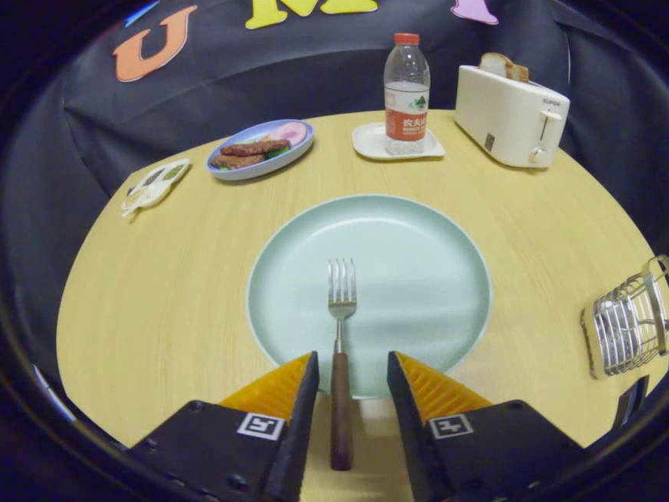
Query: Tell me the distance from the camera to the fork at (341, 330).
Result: 18.7 centimetres.
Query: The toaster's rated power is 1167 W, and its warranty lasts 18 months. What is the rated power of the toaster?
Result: 1167 W
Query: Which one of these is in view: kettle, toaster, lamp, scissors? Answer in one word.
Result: Toaster
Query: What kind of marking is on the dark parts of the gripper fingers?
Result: Black and white square markers
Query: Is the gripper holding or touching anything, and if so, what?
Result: Nothing clearly gripped; a fork handle lies between the fingers
